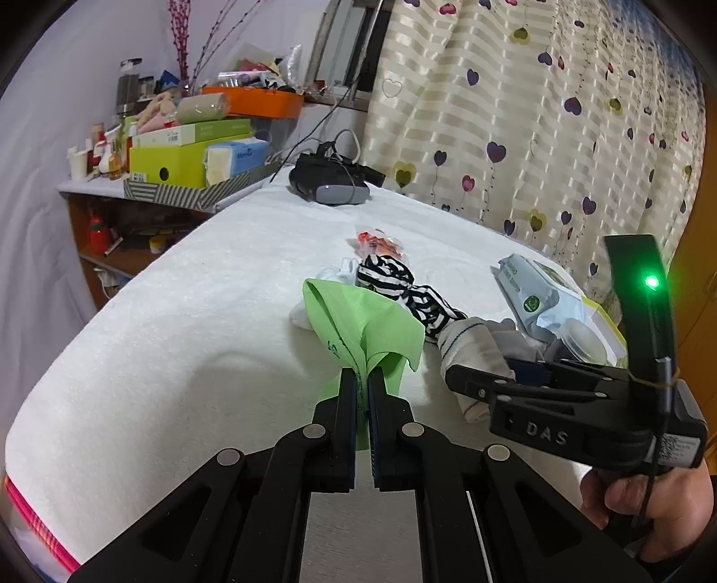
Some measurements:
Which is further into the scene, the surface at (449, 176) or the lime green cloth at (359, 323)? The farther one is the surface at (449, 176).
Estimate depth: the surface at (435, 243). I'd estimate 436 millimetres.
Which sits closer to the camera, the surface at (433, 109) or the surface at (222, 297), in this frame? The surface at (222, 297), by the look of it.
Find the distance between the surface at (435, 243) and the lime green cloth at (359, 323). They're about 345 millimetres apart.
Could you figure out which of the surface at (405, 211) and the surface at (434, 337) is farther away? The surface at (405, 211) is the more distant one.
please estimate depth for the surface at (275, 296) Approximately 244 millimetres.
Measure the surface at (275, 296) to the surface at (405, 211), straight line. About 379 millimetres, straight-line.
